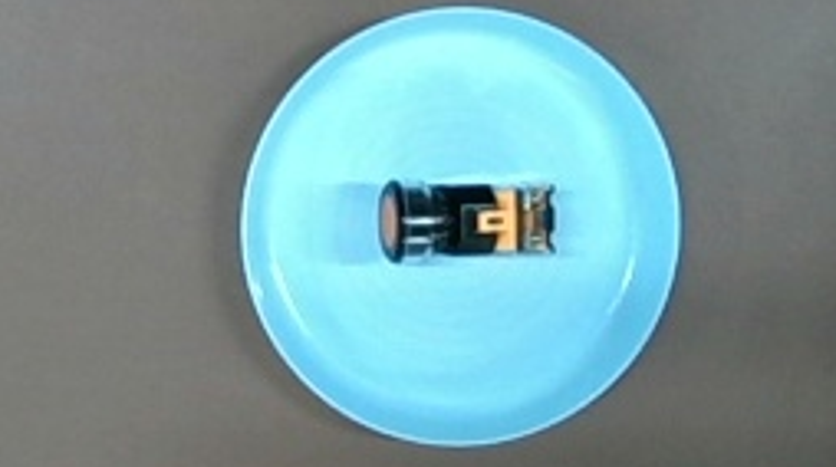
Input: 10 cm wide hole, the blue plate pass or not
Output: No
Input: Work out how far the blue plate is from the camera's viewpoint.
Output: Approximately 55.3 cm
